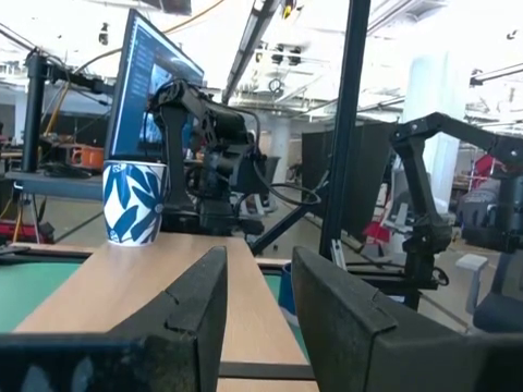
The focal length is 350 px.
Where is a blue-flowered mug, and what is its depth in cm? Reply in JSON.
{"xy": [132, 179], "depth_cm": 43.3}
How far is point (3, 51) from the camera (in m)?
4.52
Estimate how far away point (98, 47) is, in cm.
446.1
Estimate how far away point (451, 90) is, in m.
3.18
